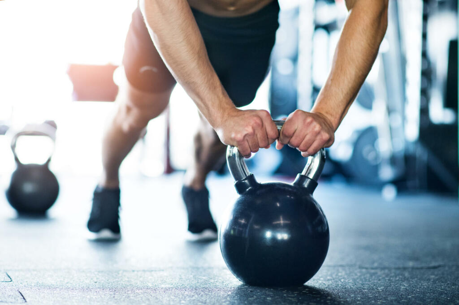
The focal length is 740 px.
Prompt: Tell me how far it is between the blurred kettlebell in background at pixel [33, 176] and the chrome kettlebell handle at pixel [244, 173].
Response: Roughly 117.9 cm.

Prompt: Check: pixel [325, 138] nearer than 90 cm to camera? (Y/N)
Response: N

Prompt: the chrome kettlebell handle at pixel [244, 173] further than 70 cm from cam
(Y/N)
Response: Y

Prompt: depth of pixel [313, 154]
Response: Maybe 142.9 cm.

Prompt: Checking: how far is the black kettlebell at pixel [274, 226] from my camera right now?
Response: 135.2 cm from the camera.

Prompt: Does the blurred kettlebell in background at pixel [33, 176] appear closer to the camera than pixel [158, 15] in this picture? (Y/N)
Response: N

